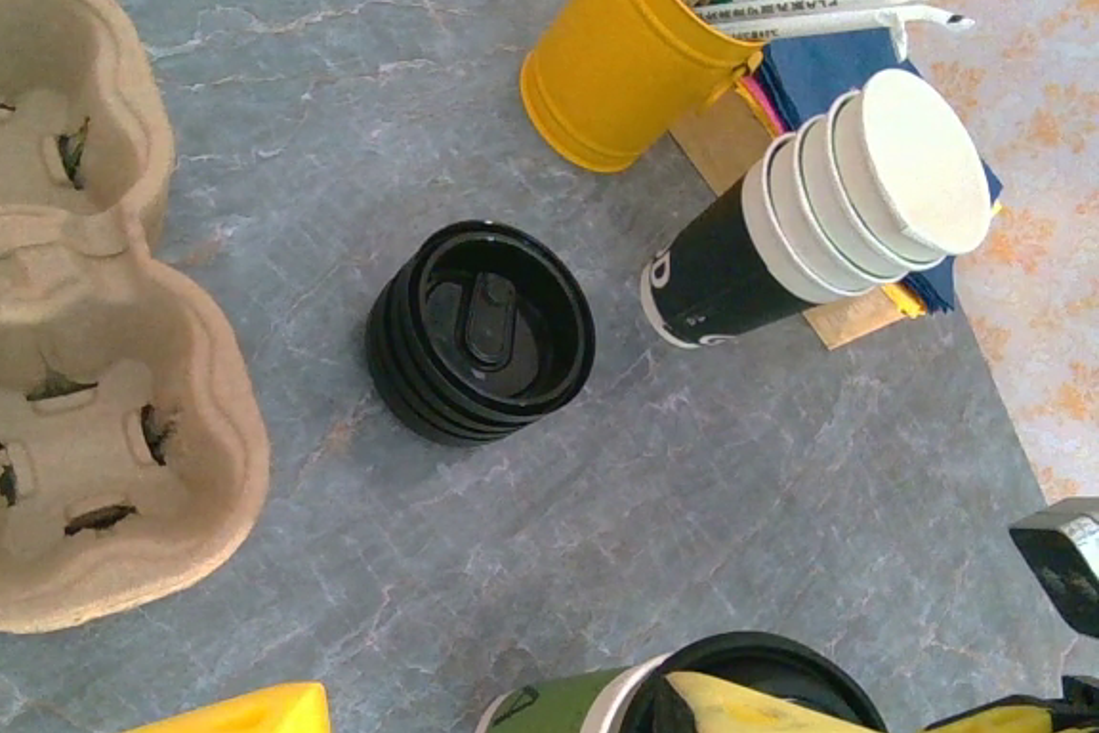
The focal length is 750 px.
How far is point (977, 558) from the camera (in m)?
0.54
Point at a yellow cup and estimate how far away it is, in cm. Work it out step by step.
Location: (626, 58)
Edges: (556, 21), (680, 113)
Span in pixels = sqrt((680 - 556)^2 + (113 - 21)^2) = 154 px
Physical span: about 8.6 cm
Distance from the camera = focal length * physical span / span in pixels = 750 * 8.6 / 154 = 41.9 cm
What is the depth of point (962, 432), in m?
0.57
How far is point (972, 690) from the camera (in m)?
0.50
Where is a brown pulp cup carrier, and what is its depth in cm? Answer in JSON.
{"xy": [75, 439], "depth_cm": 25.2}
